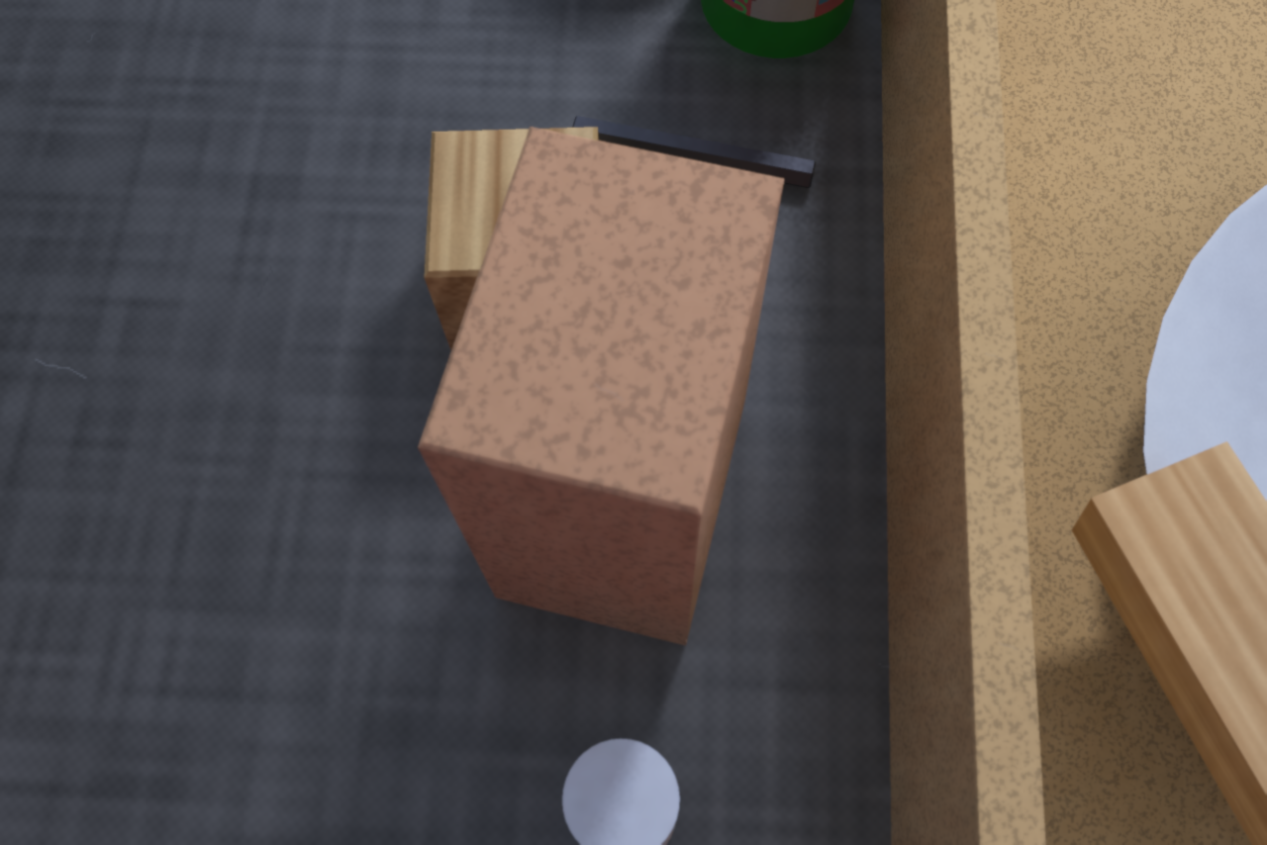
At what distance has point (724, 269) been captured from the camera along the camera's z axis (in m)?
0.197

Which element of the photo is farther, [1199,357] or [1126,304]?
[1126,304]

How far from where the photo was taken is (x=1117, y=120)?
322mm

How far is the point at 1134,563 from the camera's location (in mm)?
231

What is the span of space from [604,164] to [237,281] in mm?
146

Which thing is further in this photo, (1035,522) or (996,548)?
(1035,522)

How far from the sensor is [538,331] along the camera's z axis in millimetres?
193

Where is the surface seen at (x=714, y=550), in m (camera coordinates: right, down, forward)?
(0.019, 0.030, 0.281)

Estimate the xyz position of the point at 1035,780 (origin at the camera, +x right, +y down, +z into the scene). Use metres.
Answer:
(0.064, 0.057, 0.189)

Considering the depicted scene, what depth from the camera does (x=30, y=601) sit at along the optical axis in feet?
0.918

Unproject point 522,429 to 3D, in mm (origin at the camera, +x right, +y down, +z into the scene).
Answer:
(-18, 1, 187)

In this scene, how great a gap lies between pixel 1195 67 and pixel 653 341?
0.222 metres

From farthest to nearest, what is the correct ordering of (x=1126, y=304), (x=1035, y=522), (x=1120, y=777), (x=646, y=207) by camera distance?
(x=1126, y=304), (x=1035, y=522), (x=1120, y=777), (x=646, y=207)

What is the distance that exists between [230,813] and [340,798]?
24 millimetres

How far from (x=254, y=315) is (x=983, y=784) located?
213 millimetres

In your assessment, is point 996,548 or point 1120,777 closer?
point 996,548

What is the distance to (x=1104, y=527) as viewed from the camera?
0.237 meters

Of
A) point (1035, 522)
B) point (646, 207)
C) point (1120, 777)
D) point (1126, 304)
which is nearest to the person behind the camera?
point (646, 207)

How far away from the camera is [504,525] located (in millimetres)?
217

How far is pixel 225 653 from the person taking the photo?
27.4cm

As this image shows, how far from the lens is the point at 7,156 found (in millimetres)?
328

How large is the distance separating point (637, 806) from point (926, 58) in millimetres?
174

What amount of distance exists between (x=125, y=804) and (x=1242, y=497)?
244 millimetres
